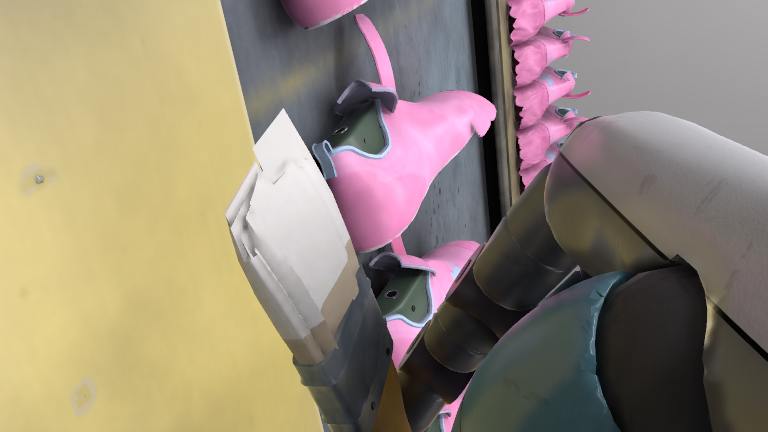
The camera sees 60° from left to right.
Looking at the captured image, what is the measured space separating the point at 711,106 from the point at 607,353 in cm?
220.9

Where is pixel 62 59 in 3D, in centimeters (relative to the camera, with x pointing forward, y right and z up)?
(20.8, -10.0, 4.9)

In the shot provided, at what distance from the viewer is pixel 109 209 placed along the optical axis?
22.7 centimetres

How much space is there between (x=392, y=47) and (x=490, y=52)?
0.31 m

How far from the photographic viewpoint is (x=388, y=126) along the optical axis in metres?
0.47

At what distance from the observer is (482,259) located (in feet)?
0.61

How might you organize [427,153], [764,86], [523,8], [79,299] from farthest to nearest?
1. [764,86]
2. [523,8]
3. [427,153]
4. [79,299]

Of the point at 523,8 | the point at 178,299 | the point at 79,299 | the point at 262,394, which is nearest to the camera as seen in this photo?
the point at 79,299

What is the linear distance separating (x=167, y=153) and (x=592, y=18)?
2.01 m

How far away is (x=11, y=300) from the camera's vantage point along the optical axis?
0.19 m

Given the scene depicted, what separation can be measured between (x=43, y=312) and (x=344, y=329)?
0.10 metres

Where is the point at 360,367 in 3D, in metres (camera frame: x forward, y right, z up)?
(0.172, -0.006, -0.039)

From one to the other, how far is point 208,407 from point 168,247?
7.4cm

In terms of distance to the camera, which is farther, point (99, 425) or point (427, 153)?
point (427, 153)

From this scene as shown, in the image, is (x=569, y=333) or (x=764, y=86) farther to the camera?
(x=764, y=86)

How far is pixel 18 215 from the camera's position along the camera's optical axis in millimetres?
194

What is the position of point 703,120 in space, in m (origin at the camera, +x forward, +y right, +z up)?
(2.071, 0.992, 0.296)

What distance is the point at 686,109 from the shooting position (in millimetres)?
2072

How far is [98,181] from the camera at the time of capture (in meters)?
0.22

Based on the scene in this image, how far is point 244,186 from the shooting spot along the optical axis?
0.14m

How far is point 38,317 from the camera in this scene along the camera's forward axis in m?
0.20

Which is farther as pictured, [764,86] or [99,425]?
[764,86]

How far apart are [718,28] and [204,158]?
203.6 cm
